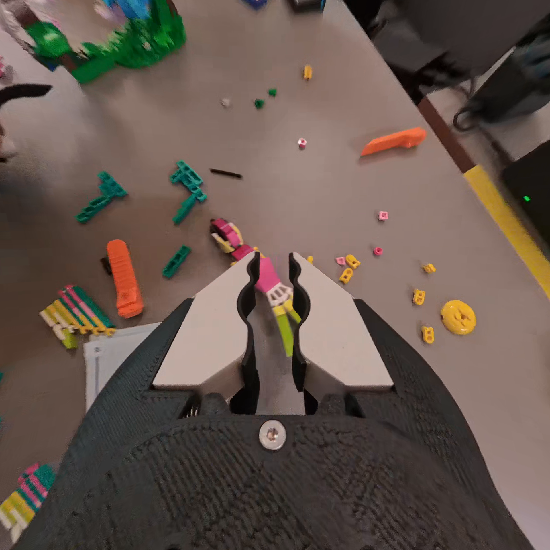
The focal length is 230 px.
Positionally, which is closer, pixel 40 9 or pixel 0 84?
pixel 40 9

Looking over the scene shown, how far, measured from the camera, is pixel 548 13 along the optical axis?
0.24 m

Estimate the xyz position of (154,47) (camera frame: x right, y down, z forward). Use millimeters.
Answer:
(-137, -257, 261)

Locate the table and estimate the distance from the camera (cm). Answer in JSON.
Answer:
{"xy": [297, 193], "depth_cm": 23.8}

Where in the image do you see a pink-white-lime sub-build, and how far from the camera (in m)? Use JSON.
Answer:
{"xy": [272, 286], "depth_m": 0.195}

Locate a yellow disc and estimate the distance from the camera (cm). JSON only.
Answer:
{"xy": [458, 316], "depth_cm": 21.0}

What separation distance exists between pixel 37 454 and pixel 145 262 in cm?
16.4

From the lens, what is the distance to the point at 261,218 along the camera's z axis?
0.23m

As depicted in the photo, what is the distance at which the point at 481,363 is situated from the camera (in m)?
0.21

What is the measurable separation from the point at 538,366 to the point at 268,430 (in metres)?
0.29

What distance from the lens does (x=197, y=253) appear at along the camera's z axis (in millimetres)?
218

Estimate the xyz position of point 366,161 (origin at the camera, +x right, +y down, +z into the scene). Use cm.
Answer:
(9.9, -12.4, 25.1)

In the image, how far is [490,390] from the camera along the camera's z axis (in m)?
0.20

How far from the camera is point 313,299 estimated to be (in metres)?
0.10

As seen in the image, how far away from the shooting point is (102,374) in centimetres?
18.7

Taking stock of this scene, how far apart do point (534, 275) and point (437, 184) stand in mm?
131

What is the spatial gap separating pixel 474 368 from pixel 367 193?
191 millimetres

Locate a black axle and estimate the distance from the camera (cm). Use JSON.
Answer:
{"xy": [225, 173], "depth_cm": 23.6}

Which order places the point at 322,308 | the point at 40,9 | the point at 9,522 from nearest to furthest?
1. the point at 322,308
2. the point at 9,522
3. the point at 40,9

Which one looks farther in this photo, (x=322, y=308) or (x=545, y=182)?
(x=545, y=182)

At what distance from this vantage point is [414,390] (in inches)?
2.46
